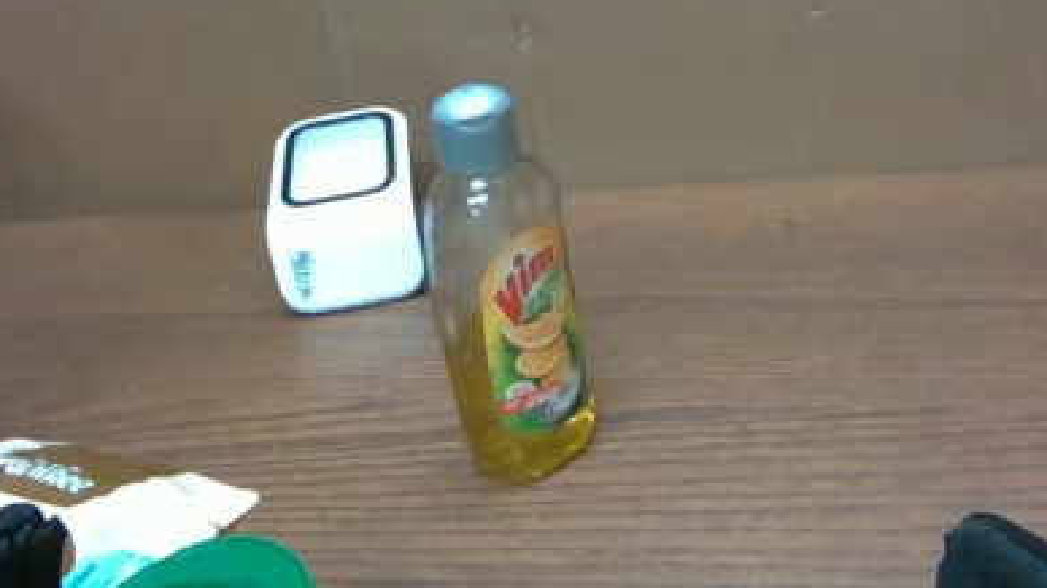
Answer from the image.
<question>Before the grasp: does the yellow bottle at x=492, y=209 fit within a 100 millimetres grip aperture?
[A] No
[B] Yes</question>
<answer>B</answer>
